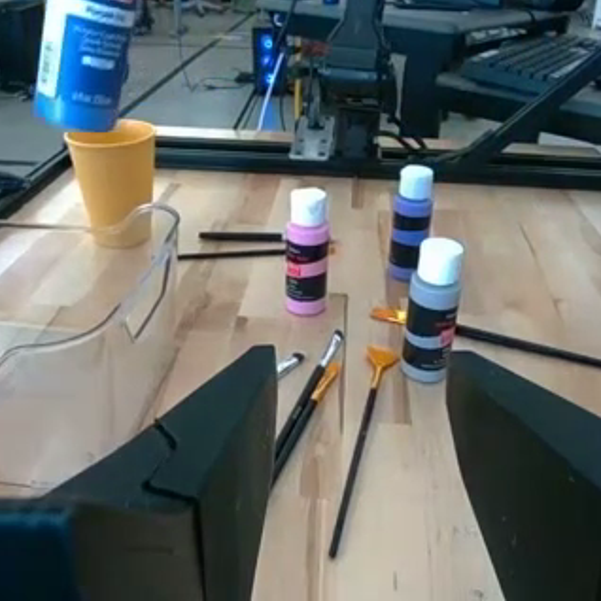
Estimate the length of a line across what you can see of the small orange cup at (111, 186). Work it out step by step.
Actual span ≈ 6.6 cm
Edges: (81, 193), (153, 177)
Span in the image = √((153 − 81)² + (193 − 177)²) = 74 px
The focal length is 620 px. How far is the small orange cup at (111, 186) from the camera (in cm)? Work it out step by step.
Distance = focal length × actual span / span in the image = 620 × 6.6 / 74 = 55.3 cm
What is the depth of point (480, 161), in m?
0.73
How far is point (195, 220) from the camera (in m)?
0.61
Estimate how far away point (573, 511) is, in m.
0.07
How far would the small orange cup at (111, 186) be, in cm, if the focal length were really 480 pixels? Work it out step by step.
Distance = focal length × actual span / span in the image = 480 × 6.6 / 74 = 42.8 cm
